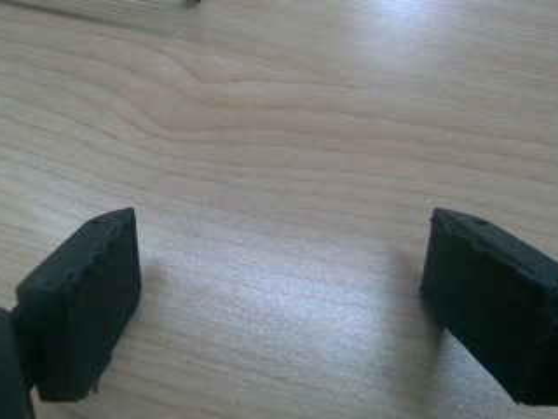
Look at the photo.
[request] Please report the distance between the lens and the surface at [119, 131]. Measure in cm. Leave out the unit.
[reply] 12.7
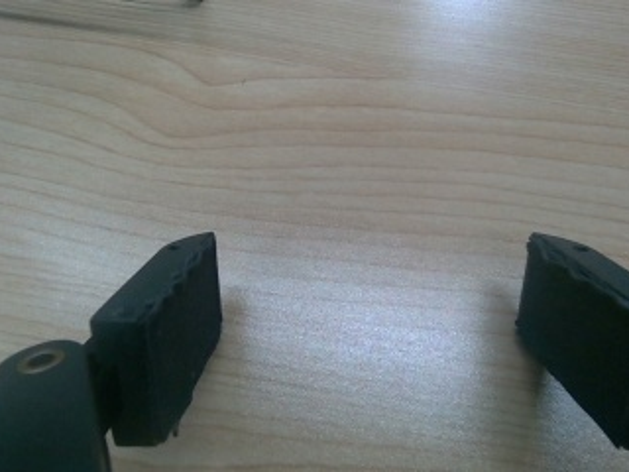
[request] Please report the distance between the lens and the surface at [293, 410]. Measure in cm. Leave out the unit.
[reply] 9.7
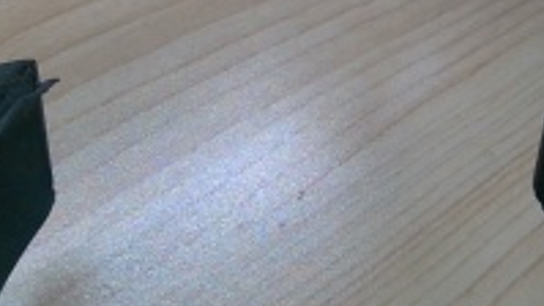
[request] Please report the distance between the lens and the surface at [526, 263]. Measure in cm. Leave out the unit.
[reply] 14.9
